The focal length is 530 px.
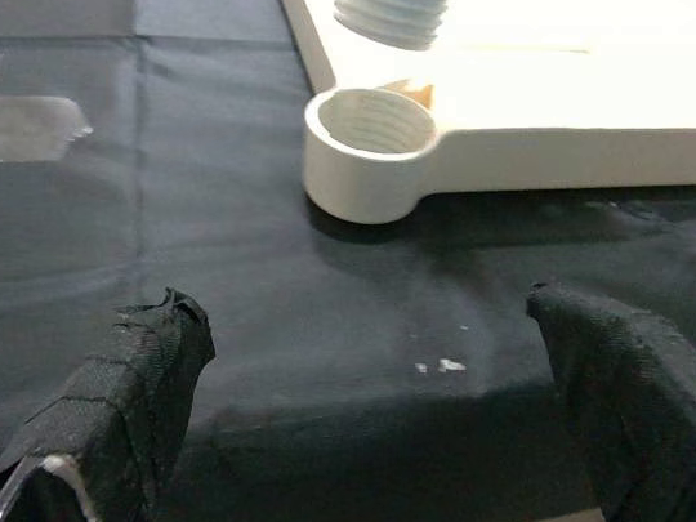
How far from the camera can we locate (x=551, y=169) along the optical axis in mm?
265

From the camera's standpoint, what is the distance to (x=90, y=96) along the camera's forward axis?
0.950 ft

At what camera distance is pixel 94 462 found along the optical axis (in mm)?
61

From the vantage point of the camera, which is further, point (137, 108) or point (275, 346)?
point (137, 108)

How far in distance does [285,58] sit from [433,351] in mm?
237

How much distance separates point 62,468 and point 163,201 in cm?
19.1

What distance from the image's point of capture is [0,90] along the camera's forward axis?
0.929ft

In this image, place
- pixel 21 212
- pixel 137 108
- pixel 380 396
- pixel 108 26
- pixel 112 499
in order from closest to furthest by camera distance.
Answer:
pixel 112 499 → pixel 380 396 → pixel 21 212 → pixel 137 108 → pixel 108 26

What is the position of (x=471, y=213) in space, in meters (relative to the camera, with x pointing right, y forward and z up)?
(0.060, 0.257, 0.023)

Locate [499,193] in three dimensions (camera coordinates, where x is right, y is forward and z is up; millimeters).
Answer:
(78, 274, 34)

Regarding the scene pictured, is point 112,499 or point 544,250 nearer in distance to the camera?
point 112,499

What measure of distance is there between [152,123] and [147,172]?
0.144 feet

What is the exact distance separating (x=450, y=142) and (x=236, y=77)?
0.16 meters

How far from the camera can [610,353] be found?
0.08m

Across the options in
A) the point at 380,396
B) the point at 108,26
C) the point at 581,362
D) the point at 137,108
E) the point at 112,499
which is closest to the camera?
the point at 112,499

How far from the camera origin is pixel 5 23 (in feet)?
1.11

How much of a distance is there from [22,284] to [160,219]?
58 millimetres

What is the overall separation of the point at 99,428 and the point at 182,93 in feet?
0.90

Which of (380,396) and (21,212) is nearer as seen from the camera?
(380,396)

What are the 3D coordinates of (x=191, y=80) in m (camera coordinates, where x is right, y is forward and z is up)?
(-0.093, 0.314, 0.108)

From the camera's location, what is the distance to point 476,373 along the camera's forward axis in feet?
0.62

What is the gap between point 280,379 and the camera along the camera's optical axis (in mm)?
178

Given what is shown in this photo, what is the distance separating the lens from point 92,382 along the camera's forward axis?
0.07 meters
